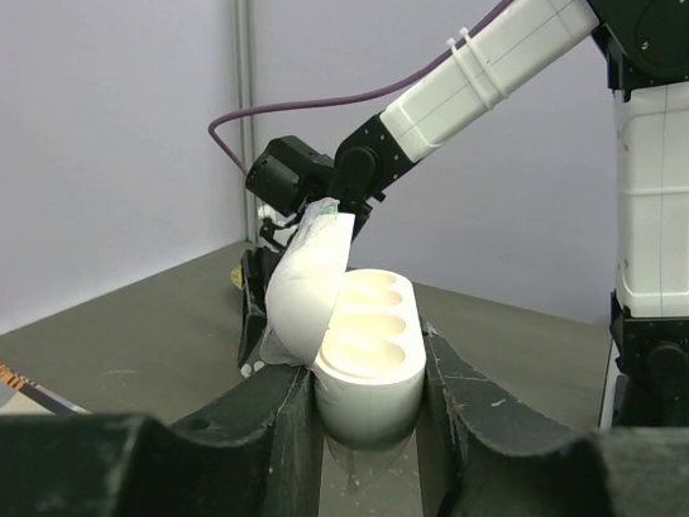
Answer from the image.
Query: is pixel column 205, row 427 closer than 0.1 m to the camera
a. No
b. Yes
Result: b. Yes
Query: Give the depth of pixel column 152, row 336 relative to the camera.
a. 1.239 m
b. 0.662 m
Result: b. 0.662 m
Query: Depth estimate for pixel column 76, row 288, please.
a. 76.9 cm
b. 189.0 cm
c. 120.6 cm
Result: a. 76.9 cm
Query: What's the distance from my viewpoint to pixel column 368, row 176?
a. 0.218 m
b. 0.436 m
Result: b. 0.436 m
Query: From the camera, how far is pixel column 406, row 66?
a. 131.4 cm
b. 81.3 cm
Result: b. 81.3 cm
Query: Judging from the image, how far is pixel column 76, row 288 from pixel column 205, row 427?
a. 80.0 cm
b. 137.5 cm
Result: a. 80.0 cm
